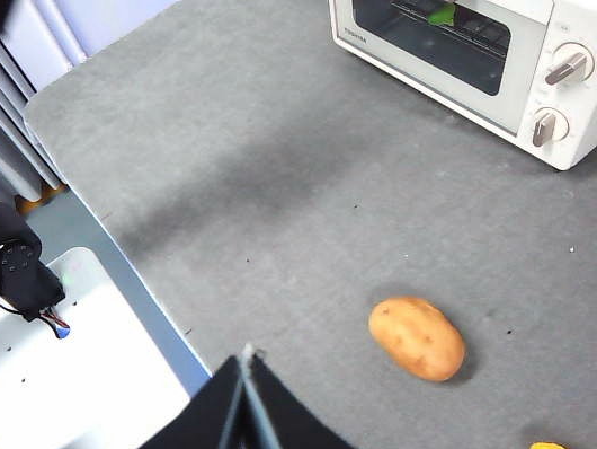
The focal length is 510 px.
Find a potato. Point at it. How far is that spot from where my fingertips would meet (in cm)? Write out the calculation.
Where the fingertips would meet: at (245, 367), depth ~ 13.4 cm
Potato: at (415, 333), depth ~ 45.8 cm
Ahead = object depth - fingertip depth = 45.8 - 13.4 = 32.4 cm
Right of the fingertips ~ 15.3 cm
Down from the fingertips ~ 3.2 cm
Straight-line distance = sqrt(ahead**2 + right**2 + down**2) = sqrt(32.4**2 + 15.3**2 + 3.2**2) = 36.0 cm
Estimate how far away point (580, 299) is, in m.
0.50
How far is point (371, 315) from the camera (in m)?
0.50
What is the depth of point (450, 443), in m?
0.46
